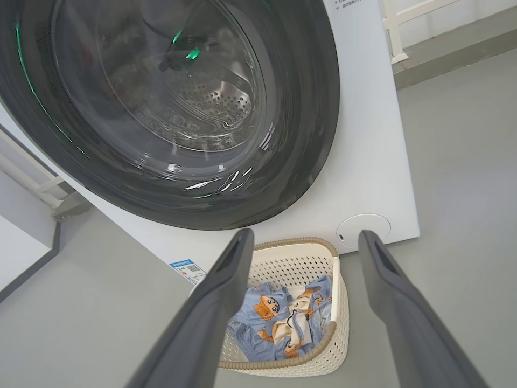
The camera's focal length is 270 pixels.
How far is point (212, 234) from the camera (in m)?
0.546
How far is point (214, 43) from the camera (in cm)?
35.2
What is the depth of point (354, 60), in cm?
32.4
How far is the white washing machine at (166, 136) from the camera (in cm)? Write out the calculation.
Real span ~ 58.7 cm
Endpoints: (15, 136), (403, 136)
Span in the image = 403 - 15 = 388 px
Distance from the camera = focal length * real span / span in the image = 270 * 58.7 / 388 = 40.8 cm
